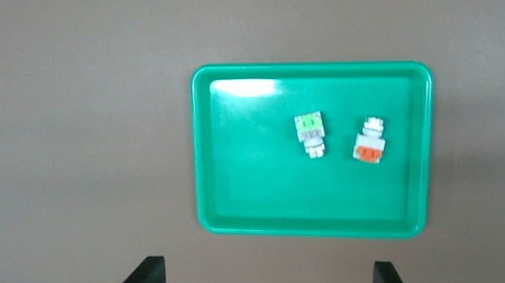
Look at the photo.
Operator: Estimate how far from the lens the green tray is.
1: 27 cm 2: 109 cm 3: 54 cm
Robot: 3
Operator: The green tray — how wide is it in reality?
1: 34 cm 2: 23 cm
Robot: 1
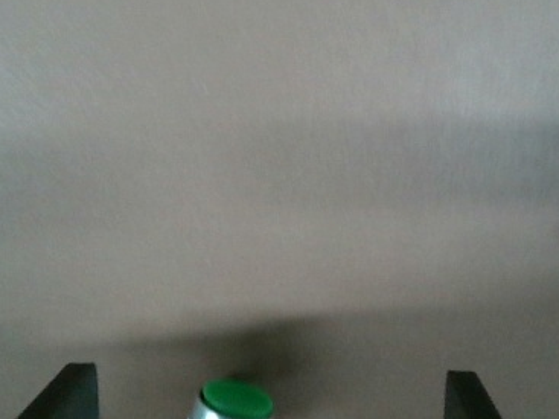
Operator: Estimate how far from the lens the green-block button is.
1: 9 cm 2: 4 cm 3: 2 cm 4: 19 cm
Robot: 4
